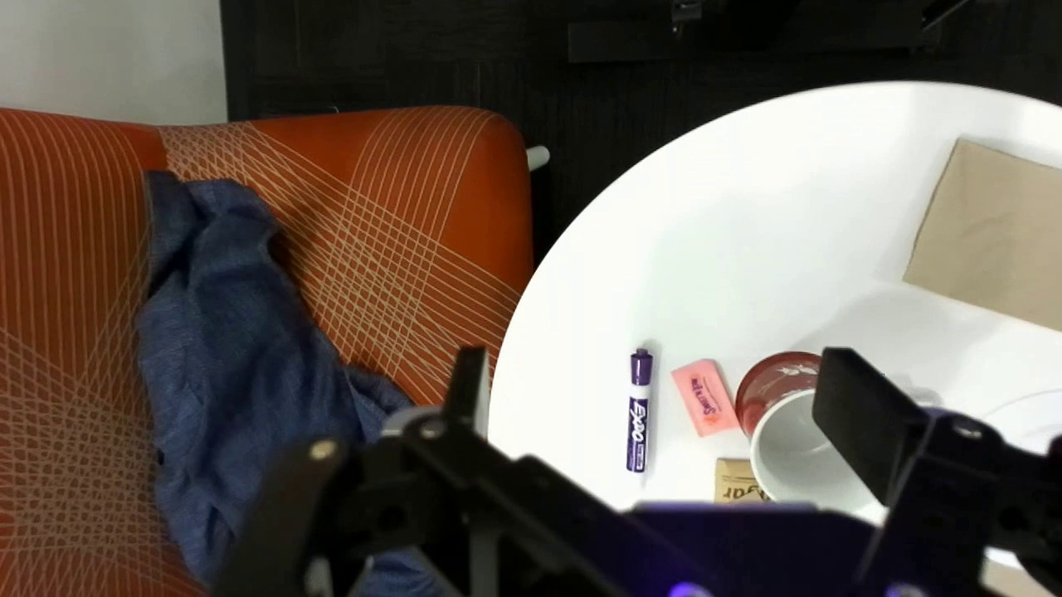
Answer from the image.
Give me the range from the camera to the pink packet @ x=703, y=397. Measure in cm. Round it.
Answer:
Maybe 50 centimeters.
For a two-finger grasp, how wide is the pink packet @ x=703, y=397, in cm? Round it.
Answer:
It measures about 4 centimeters.
